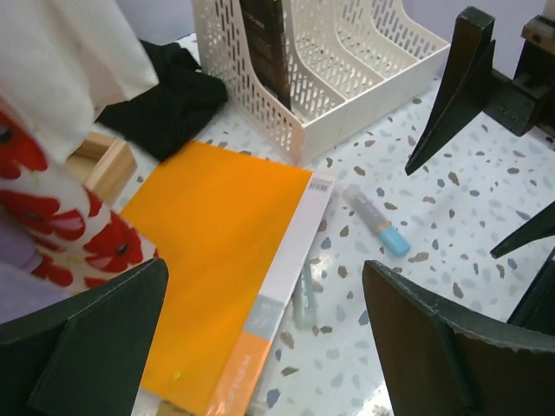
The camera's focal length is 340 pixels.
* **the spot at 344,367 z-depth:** 0.367 m
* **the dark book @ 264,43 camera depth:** 0.430 m
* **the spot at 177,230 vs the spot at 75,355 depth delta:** 0.343 m
